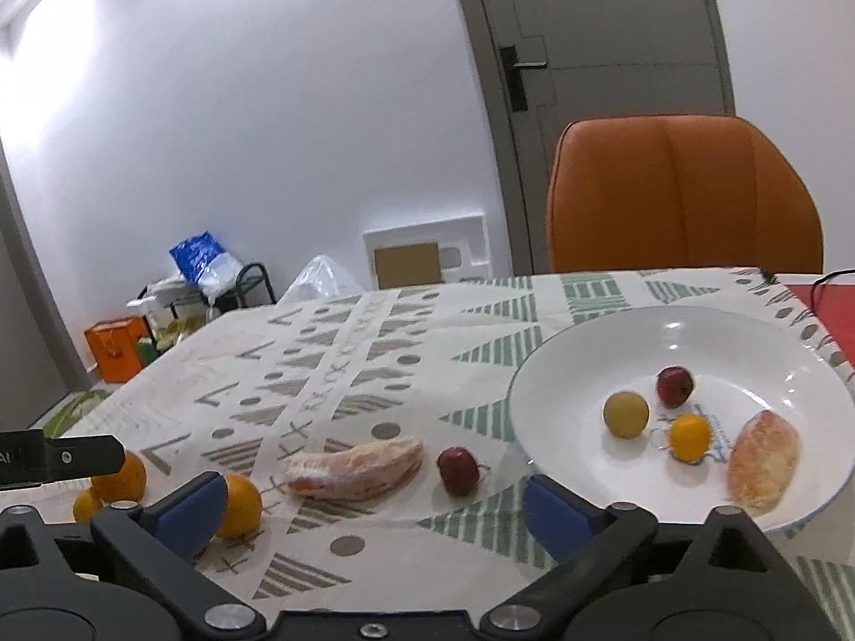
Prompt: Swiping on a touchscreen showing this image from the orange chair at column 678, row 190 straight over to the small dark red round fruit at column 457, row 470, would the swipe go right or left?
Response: left

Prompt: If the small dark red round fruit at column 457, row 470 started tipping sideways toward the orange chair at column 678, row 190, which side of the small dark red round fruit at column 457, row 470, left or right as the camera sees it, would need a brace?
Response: right

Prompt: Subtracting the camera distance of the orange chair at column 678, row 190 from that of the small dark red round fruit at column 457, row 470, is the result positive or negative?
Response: negative

